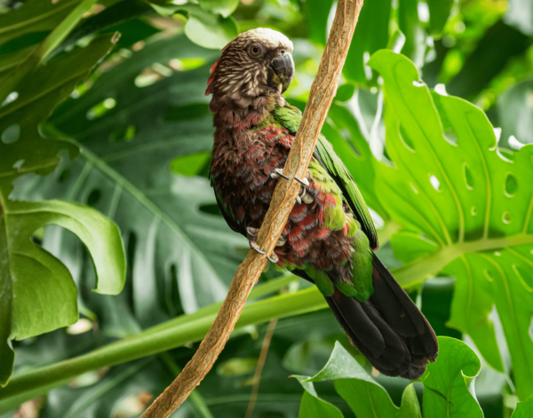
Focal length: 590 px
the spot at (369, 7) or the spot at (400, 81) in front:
The spot at (400, 81)
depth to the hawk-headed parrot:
51.2 cm
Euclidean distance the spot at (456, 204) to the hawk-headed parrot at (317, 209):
20.0 cm
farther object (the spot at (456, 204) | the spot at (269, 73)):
The spot at (456, 204)
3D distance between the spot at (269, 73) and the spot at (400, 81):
13.2 cm
